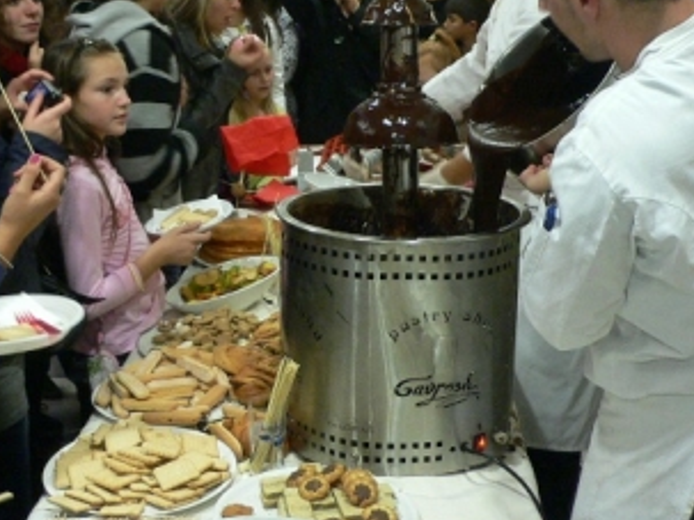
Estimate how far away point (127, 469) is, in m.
1.551
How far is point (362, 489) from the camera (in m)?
1.482
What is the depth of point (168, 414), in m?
1.791
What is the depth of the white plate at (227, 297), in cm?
237.3
